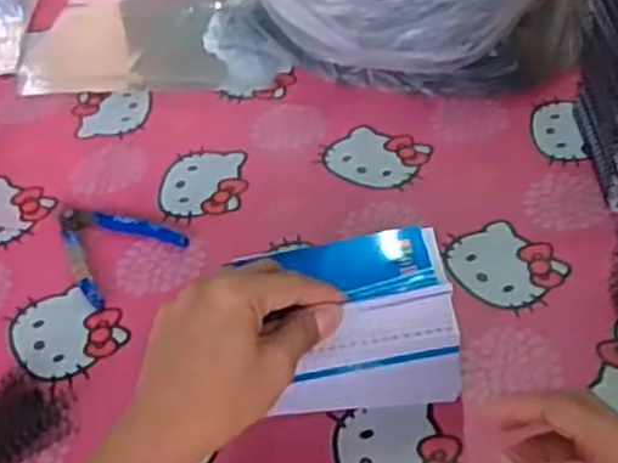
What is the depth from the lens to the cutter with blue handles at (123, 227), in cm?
64.1
